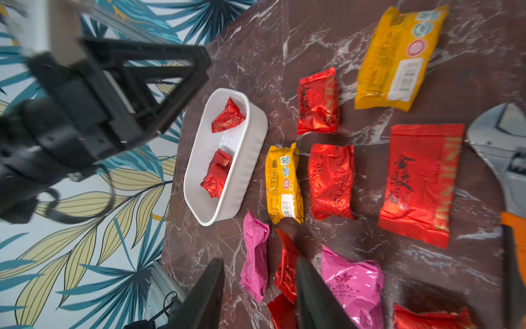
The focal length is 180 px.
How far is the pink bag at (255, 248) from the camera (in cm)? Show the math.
True size ≈ 12.1 cm
Edges: (253, 297), (257, 220)
Apparent size = √((257 − 253)² + (297 − 220)²) = 77 px
Depth = focal length × true size ÷ apparent size = 180 × 12.1 ÷ 77 = 28.3 cm
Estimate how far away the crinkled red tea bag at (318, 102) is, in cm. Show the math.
True size ≈ 8.7 cm
Edges: (318, 73), (318, 132)
Apparent size = 132 − 73 = 59 px
Depth = focal length × true size ÷ apparent size = 180 × 8.7 ÷ 59 = 26.5 cm
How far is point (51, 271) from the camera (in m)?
0.507
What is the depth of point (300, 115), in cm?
25.8
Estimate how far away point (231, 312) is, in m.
0.359
